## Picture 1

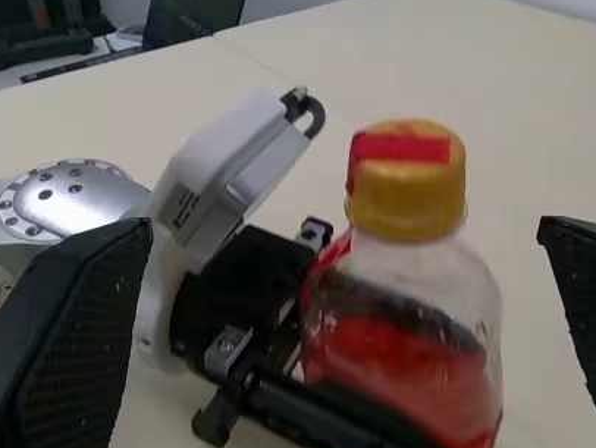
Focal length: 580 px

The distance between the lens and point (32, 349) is 6.2 centimeters.
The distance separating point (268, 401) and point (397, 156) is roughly 9.4 centimeters.
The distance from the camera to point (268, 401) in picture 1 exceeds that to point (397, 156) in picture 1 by 5.0 centimeters.
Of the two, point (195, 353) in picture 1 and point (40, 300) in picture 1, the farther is point (195, 353) in picture 1.
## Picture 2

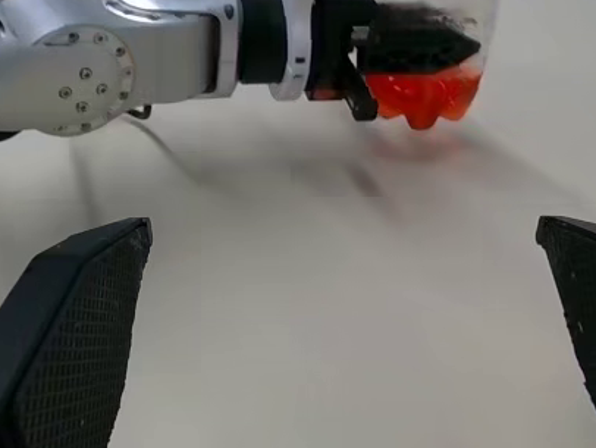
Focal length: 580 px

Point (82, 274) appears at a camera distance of 7.4 centimeters.
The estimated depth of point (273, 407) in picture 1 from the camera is 18.7 centimeters.
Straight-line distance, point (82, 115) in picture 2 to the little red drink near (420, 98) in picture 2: 19.5 centimeters.
